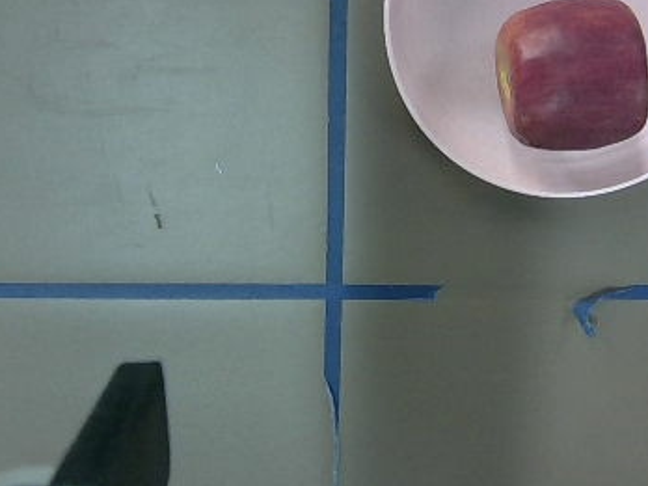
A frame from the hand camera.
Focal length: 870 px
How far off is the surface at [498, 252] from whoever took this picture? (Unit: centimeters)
50.7
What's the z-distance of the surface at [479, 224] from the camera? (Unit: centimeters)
50.0
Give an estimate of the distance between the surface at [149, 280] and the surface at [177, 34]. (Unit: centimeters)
14.6
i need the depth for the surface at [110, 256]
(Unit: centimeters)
51.2
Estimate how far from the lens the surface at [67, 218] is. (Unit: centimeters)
50.4
